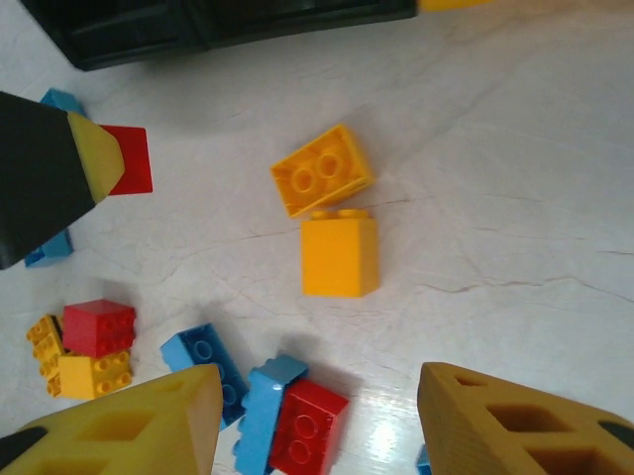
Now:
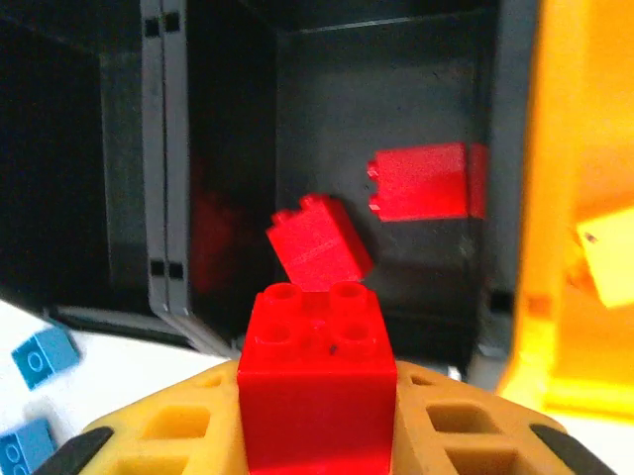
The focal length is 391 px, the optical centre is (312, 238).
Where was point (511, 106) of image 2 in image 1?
out of view
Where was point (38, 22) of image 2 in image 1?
out of view
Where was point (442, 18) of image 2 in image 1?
out of view
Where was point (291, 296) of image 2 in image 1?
moved
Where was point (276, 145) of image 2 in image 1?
out of view
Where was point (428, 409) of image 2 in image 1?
on the gripper
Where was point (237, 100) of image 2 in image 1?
out of view
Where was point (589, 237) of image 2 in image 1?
out of view
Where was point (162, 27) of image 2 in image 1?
out of view
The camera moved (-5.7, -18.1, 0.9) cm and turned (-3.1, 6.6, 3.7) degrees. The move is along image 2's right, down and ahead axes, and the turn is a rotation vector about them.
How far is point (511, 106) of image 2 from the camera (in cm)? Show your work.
In image 1: out of view, so can't triangulate
Depth by eye ≈ 10.5 cm
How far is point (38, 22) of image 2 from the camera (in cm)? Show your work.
In image 1: out of view, so can't triangulate
Depth by eye ≈ 19.5 cm
